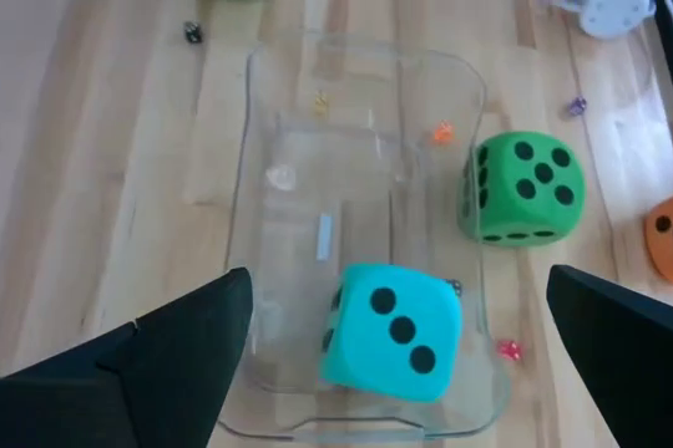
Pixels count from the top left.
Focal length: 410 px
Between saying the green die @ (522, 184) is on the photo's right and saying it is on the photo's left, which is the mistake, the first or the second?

The second.

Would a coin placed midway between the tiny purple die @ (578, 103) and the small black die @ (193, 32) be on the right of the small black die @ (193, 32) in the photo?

Yes.

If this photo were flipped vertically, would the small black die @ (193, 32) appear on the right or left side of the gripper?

Left.

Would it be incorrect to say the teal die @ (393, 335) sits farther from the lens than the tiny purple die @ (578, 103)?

Yes.

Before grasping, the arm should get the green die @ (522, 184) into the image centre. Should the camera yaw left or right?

Right.

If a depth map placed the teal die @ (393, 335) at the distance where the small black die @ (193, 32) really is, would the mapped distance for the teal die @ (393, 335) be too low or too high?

Too high.

